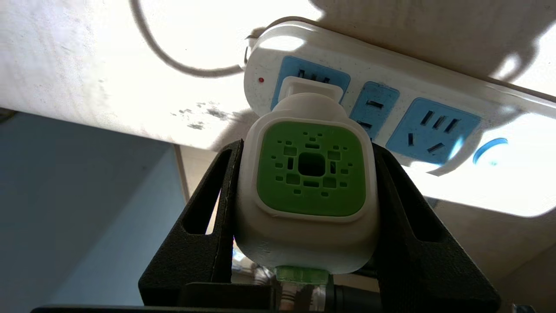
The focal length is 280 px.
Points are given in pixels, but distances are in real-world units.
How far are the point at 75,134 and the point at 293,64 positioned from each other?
128.9 centimetres

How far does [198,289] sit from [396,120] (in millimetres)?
144

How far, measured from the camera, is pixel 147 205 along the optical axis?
3.686 ft

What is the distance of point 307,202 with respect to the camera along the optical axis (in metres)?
0.094

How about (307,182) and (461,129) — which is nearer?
(307,182)

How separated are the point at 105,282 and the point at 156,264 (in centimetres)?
111.1

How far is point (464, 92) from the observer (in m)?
0.149

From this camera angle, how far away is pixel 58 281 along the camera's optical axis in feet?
2.611

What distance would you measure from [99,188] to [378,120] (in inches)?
43.97

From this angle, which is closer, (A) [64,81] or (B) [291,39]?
(B) [291,39]

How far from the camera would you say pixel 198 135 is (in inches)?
8.61

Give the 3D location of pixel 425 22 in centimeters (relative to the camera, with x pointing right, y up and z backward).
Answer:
(7.3, 6.8, -13.9)

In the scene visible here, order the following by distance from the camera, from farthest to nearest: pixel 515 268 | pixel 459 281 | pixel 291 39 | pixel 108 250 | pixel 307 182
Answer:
1. pixel 515 268
2. pixel 108 250
3. pixel 291 39
4. pixel 307 182
5. pixel 459 281

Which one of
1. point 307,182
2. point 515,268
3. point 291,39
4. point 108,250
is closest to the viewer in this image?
point 307,182

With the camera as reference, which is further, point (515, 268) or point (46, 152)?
point (515, 268)

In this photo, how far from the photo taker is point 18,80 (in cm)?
21.3

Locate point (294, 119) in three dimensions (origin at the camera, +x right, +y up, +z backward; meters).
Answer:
(0.006, 0.015, -0.108)

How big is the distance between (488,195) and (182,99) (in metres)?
0.231

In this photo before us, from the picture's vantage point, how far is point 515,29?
0.133 m

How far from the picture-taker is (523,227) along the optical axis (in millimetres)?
1254

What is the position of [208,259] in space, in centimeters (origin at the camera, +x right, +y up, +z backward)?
(-1.9, -2.8, -7.8)

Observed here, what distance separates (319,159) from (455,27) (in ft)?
0.339

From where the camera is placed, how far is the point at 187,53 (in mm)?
170
